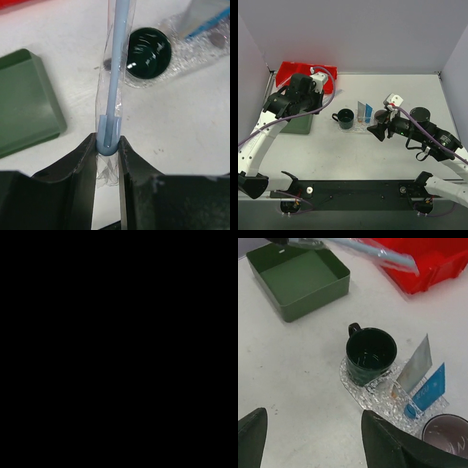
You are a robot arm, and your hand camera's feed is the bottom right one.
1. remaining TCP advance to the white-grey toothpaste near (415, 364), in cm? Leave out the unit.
16.8
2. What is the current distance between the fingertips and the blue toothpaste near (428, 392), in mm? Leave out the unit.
261
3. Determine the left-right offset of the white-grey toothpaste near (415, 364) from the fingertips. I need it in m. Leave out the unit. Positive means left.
-0.145
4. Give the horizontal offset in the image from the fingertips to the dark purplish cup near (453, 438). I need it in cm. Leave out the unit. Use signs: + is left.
-23.0
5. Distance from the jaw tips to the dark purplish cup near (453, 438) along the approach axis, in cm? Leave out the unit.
11.0
